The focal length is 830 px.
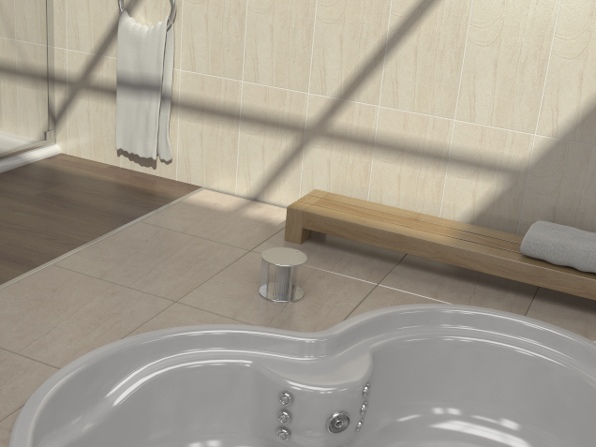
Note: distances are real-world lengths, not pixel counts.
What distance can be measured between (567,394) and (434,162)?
104 cm

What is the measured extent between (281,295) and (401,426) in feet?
1.90

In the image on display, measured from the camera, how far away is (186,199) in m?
3.53

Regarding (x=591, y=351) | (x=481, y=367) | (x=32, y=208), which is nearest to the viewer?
(x=591, y=351)

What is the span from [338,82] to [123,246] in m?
1.05

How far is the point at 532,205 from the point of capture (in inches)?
121

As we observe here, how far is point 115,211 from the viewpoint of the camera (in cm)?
333

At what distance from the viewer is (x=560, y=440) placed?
8.57 ft

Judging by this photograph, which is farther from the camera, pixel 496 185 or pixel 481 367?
pixel 496 185

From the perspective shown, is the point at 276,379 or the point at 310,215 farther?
the point at 310,215

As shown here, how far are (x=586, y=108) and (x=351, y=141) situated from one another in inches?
35.6

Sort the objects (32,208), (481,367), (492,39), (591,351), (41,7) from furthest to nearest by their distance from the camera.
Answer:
(41,7) > (32,208) > (492,39) > (481,367) > (591,351)

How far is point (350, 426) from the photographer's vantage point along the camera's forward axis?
2413mm

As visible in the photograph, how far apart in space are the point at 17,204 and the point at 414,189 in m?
1.57

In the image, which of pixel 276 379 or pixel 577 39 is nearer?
pixel 276 379

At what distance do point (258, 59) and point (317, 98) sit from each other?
30 cm

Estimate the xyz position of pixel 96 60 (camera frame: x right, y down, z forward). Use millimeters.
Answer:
(-901, -732, 3730)

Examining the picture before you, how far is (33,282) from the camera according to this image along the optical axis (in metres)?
2.68

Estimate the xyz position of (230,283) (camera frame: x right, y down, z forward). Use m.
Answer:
(-0.22, 0.20, 2.79)

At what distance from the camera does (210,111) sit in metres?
3.56

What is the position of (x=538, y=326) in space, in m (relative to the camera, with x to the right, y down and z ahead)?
(0.77, 0.33, 2.65)

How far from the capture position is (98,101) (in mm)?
3793

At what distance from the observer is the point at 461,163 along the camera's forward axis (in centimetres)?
315
